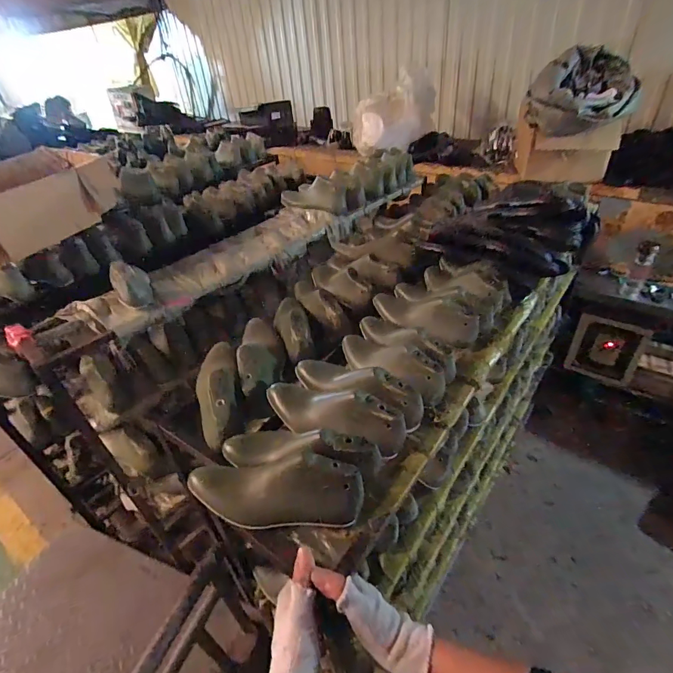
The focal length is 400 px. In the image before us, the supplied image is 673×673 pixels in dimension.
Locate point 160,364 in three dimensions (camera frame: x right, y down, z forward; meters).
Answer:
(-0.489, 0.077, 1.118)

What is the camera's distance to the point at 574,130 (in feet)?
4.54

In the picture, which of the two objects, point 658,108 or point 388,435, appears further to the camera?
point 658,108

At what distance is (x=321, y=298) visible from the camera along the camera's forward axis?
0.95m

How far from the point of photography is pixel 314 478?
52.7 cm

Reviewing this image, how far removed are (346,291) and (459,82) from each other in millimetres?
1762

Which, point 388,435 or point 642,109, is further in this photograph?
point 642,109

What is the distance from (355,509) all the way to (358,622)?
120 millimetres

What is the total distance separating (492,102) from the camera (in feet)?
6.82

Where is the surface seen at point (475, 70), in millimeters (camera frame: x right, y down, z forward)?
(708, -1357, 2050)

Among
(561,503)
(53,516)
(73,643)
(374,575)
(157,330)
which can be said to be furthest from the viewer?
(53,516)

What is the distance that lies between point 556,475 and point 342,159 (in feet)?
6.05

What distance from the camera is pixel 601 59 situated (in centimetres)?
134.7

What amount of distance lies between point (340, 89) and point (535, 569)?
270.5 cm

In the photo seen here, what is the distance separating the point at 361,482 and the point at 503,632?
4.241 ft

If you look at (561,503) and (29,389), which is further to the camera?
(561,503)

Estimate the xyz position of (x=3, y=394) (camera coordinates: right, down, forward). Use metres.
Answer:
(-0.916, 0.158, 1.103)

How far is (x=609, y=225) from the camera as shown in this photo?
1.59 metres

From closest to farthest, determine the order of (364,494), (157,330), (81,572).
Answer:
1. (364,494)
2. (157,330)
3. (81,572)

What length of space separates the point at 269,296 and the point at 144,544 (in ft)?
3.33

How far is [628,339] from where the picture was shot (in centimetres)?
155.7

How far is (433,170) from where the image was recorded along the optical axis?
173.5 centimetres

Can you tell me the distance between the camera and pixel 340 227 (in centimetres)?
132.0
